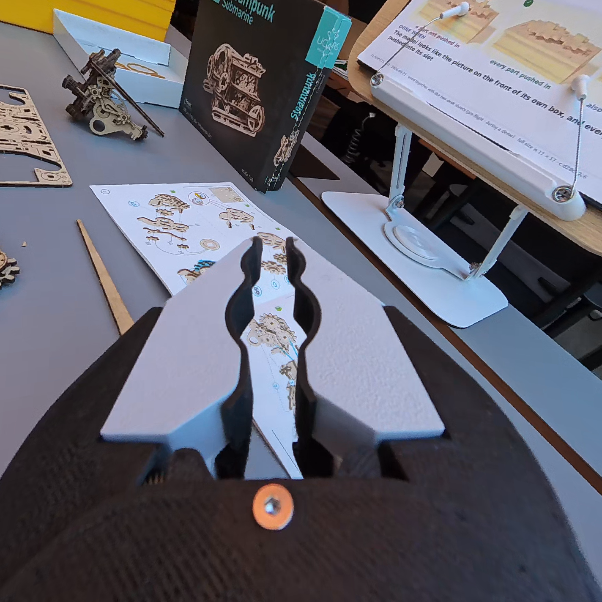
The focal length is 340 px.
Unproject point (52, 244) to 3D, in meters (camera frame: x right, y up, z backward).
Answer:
(-0.153, 0.036, -0.195)

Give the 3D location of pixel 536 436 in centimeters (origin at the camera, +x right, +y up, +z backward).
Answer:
(17.3, -9.7, -27.8)

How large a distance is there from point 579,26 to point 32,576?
1.310 feet

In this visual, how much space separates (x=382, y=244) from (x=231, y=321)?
12.82 inches

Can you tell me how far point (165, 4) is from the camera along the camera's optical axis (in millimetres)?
466

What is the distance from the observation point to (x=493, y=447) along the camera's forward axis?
0.067 meters

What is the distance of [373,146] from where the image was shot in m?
1.891

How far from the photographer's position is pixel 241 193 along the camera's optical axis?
0.339 meters

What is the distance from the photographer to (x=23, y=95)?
11.23 inches

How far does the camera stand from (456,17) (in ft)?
0.969

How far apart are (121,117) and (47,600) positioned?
0.353 metres

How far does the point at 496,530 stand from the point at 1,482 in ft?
0.260

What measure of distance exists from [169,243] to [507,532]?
0.758 ft

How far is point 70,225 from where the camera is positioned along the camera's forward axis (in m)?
0.212

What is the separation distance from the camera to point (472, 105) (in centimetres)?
28.2

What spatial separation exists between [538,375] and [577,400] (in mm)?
39

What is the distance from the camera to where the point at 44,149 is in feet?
0.805

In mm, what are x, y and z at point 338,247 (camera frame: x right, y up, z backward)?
(37, 59, -350)
